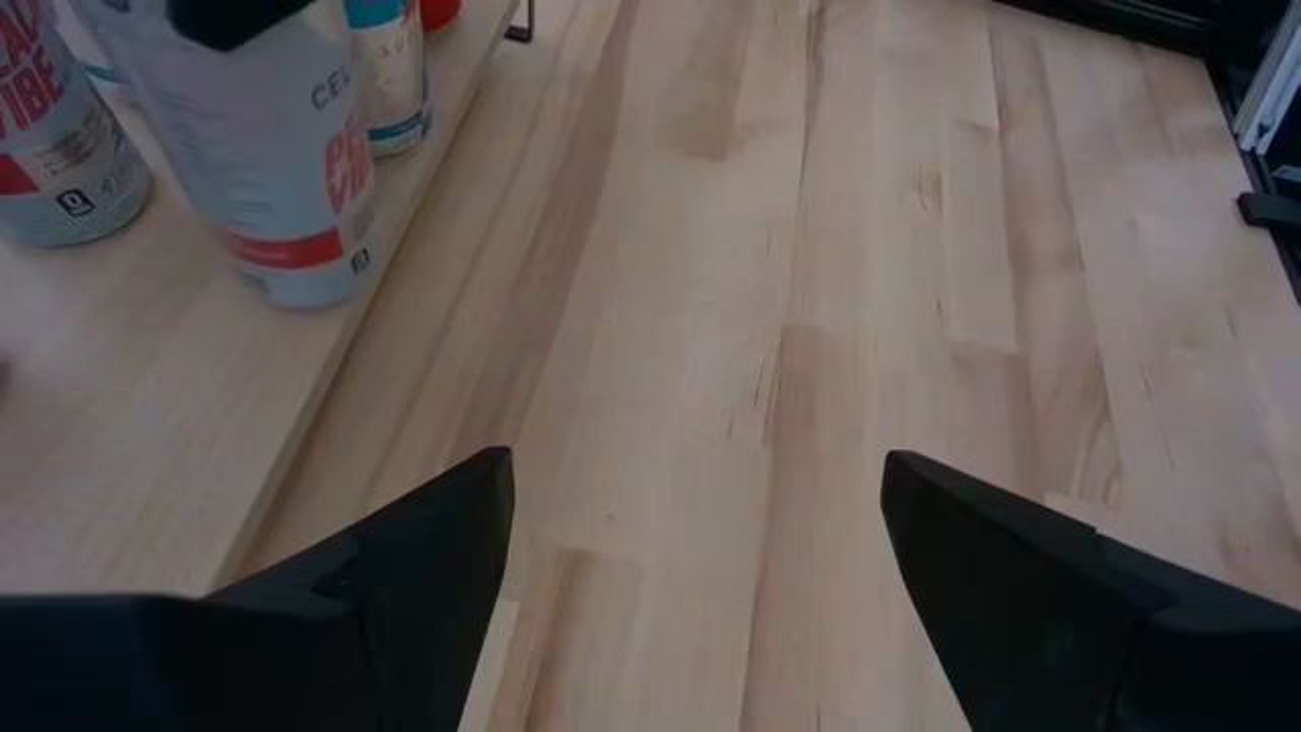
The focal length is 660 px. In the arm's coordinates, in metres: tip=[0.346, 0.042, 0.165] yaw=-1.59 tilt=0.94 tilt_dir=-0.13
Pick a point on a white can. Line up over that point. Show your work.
White can: pixel (387, 33)
Where the gripper would land: (617, 667)
Offset right in the picture ≈ -0.106 m
Offset up in the picture ≈ 0.199 m
Picture right, in the arm's axes = (cos(yaw), sin(yaw)) = (cos(-1.59), sin(-1.59)) = (-0.019, -1.000)
Picture up, in the arm's axes = (-sin(yaw), cos(yaw)) = (1.000, -0.019)
Move = offset right × picture right + offset up × picture up = -0.106 × (-0.019, -1.000) + 0.199 × (1.000, -0.019) = (0.201, 0.102) m
Goal = tip + move = (0.346, 0.042) + (0.201, 0.102) = (0.547, 0.144) m
Distance to move = √(0.201² + 0.102²) = 0.225 m
Lined up before the move (within 0.02 m)? 0.225 ≥ 0.02, so no
